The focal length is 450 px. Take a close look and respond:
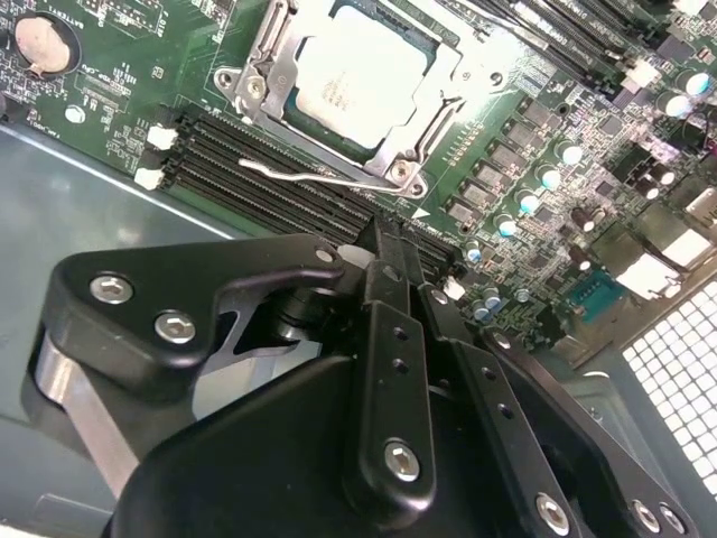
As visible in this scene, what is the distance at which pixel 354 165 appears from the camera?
19.5 cm

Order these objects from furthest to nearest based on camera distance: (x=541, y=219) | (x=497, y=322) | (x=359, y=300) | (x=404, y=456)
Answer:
(x=497, y=322)
(x=541, y=219)
(x=359, y=300)
(x=404, y=456)

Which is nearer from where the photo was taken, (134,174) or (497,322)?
(134,174)

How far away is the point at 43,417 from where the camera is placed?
76mm

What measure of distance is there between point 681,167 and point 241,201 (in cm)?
19.8

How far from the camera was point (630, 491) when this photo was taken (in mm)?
81

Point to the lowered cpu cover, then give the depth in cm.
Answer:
(271, 50), 16.8 cm

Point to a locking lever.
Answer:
[325,177]

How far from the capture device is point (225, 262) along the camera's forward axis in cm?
8.9

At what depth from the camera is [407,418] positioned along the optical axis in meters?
0.070

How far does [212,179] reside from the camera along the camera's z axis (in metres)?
0.203

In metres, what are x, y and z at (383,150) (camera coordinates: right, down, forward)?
(0.012, -0.049, 0.187)

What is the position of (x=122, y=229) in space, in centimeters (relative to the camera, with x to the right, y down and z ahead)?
(-10.0, -1.6, 18.9)

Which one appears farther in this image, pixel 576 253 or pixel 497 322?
pixel 497 322

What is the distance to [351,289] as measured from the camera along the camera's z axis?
0.371 feet

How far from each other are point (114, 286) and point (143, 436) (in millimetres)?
24

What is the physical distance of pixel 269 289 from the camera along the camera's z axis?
0.095 meters

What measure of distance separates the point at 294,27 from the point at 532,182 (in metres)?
0.120

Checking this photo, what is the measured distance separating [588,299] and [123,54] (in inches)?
9.49
